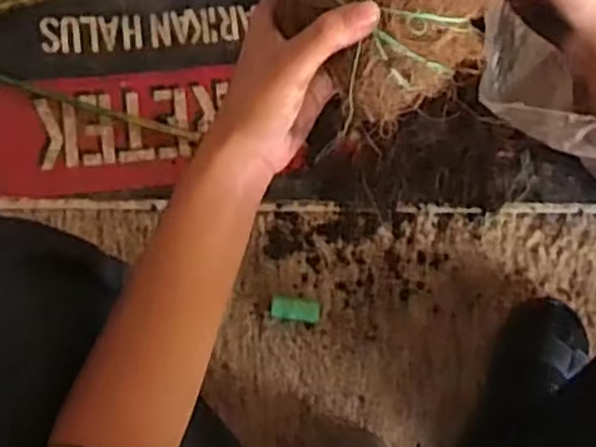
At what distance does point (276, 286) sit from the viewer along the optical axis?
32.49 inches

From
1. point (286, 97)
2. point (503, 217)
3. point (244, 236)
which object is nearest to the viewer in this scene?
point (286, 97)

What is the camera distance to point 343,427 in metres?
0.80

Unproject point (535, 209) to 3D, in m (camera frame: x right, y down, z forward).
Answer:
(0.263, -0.015, 0.854)

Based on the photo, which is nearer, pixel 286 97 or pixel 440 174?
pixel 286 97

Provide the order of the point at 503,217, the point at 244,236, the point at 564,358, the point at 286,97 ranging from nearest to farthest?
the point at 286,97 → the point at 244,236 → the point at 564,358 → the point at 503,217

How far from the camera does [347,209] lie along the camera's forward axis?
0.84m

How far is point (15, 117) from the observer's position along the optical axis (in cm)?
82.5

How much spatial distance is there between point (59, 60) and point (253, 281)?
12.49 inches

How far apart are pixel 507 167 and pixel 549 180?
5.4 cm

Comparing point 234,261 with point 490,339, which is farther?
point 490,339

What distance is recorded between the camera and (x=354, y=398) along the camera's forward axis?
0.81 metres

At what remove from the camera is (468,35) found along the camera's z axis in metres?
0.37

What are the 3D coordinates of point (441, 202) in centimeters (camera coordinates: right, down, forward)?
(15.7, -2.3, 84.4)

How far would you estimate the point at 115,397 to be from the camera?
0.42 m

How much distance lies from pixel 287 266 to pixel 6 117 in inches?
13.25

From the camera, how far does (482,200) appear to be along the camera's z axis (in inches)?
32.72

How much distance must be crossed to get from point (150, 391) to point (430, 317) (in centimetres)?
46.0

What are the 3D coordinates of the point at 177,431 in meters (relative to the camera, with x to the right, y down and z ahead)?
(-0.069, 0.120, 0.443)

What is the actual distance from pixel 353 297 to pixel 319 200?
111 millimetres

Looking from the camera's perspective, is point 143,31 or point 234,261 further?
point 143,31

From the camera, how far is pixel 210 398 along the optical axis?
80.3 cm

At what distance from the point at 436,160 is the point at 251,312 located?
258mm
